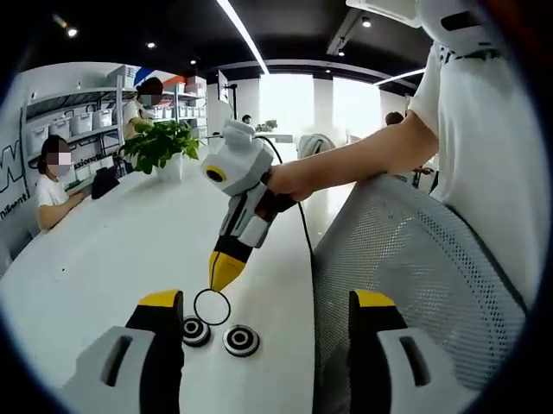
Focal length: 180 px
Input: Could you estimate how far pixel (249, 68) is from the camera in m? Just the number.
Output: 4.385
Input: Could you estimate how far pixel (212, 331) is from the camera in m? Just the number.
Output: 0.193
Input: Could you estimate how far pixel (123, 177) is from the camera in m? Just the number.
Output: 0.930
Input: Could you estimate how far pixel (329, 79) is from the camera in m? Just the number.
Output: 4.386
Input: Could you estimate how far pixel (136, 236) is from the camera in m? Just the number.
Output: 0.370
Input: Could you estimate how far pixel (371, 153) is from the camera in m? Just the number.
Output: 0.228
